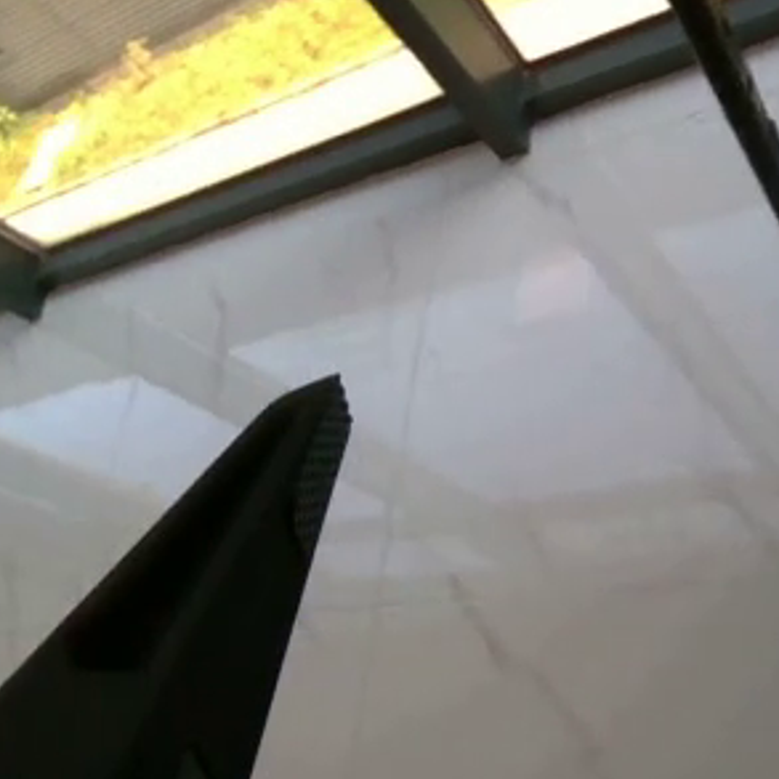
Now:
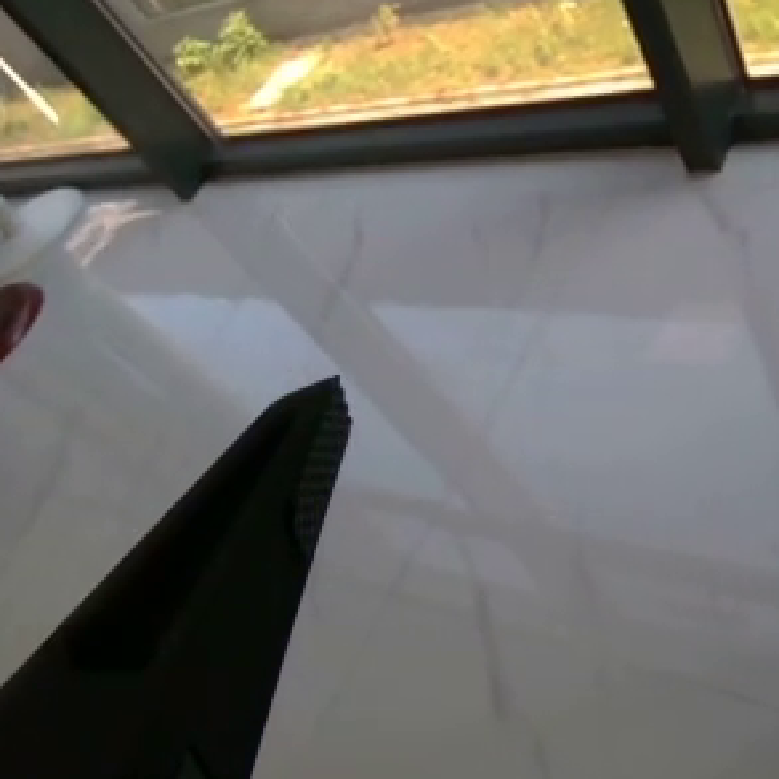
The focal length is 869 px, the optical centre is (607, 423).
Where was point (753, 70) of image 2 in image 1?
[527, 54]
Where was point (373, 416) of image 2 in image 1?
hidden
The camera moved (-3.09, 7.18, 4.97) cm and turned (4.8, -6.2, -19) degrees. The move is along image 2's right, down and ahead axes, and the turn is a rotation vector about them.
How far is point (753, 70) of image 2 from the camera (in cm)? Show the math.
In image 1: (527, 54)
Lens distortion: small
Without the rotation = (527, 54) rotated by (-4.8, 6.2, 19) degrees = (730, 145)
Shift in y = 145 − 70 = 75 px
Pixels from centre = 145 − 423 = -278 px
Depth = (focal length × move down − pixels from centre × move ahead) ÷ shift = (869 × 7.18 − (-278) × 4.97) ÷ 75 = (6239.42 − (-1381.66)) ÷ 75 = 7621.08 ÷ 75 = 101.6 cm
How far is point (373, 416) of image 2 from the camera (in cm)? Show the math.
In image 1: hidden, so can't triangulate
Depth ≈ 97.6 cm
